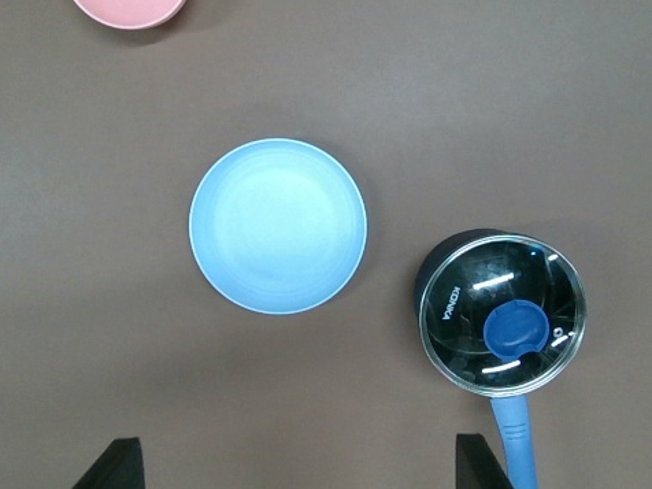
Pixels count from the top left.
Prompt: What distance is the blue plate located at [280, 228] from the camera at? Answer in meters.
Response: 0.616

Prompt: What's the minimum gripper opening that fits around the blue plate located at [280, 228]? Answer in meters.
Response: 0.201

